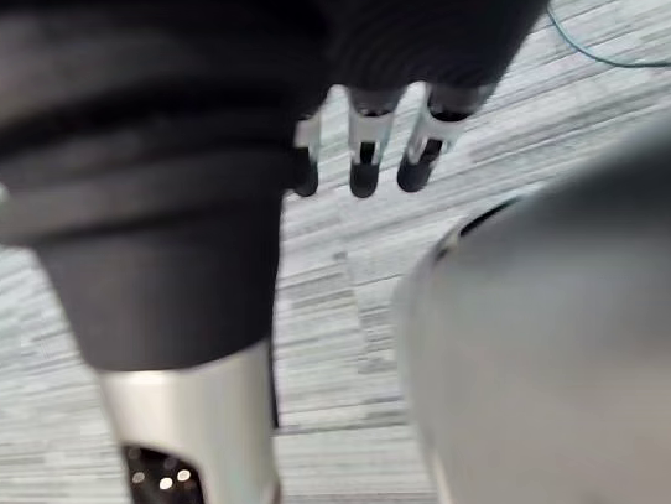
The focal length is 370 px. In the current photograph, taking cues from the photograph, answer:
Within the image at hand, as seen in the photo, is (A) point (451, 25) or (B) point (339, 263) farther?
(B) point (339, 263)

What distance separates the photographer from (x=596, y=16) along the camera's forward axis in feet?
1.993

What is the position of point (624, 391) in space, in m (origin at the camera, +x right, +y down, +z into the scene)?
(0.072, 0.035, 0.096)

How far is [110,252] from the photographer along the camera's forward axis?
5.1 centimetres

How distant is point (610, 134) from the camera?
0.567 meters

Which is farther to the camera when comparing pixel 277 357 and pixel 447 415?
pixel 277 357

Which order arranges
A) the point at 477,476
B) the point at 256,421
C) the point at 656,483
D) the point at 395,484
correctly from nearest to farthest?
the point at 256,421 < the point at 656,483 < the point at 477,476 < the point at 395,484

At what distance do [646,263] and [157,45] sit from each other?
0.405ft

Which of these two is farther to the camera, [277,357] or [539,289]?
[277,357]

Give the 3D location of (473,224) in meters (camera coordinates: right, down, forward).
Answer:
(0.069, -0.013, 0.194)

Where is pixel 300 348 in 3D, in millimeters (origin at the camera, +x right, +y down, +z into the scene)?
(-64, 173, 656)

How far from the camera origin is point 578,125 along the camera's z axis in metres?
0.583

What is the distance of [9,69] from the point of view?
43 mm

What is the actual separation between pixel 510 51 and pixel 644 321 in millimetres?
75

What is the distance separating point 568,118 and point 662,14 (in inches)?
7.58

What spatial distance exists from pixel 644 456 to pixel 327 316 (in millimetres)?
571

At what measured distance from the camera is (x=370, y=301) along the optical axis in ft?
2.067

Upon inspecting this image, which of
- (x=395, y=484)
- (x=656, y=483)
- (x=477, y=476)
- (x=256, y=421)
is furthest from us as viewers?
(x=395, y=484)

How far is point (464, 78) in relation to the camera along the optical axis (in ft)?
0.281

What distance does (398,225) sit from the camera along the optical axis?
64.1 cm

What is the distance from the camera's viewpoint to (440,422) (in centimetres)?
13.4

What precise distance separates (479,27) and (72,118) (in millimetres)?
68

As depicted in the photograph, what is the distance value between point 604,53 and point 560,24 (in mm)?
84
